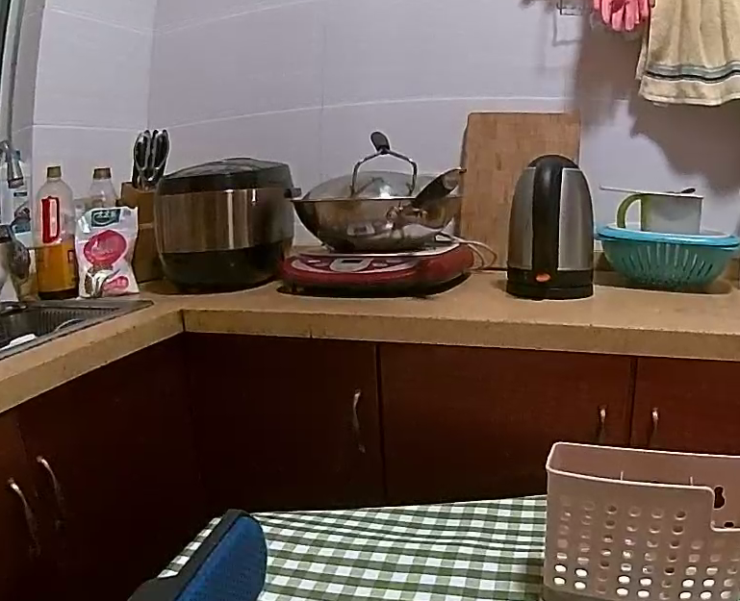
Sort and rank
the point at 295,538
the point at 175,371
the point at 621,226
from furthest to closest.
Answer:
1. the point at 621,226
2. the point at 175,371
3. the point at 295,538

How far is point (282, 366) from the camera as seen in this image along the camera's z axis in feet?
3.040

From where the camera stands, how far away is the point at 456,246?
3.605 ft

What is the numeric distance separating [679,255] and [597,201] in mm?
209

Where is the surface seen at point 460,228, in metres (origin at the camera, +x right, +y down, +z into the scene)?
(0.198, -0.161, 1.304)

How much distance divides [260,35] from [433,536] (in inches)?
52.68

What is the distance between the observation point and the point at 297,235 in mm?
1352

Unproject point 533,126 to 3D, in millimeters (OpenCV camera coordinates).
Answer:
(346, -390, 1238)

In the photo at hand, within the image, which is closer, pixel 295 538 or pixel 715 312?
pixel 295 538

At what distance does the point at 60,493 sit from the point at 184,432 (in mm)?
305

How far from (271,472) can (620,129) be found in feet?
3.304

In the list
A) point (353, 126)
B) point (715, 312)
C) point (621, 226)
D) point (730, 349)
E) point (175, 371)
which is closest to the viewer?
point (730, 349)

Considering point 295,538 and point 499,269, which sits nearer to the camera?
point 295,538

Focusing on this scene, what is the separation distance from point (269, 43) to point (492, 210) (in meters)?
0.748

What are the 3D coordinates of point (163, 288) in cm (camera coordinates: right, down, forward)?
(-41.9, -2.9, 114.5)

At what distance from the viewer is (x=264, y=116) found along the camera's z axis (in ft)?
4.872

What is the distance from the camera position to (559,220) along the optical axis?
2.921 ft

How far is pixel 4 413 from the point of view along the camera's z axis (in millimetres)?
622

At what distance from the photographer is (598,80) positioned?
47.00 inches

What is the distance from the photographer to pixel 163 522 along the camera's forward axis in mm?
903

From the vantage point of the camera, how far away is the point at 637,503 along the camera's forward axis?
40.5 centimetres

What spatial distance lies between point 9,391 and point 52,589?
270mm
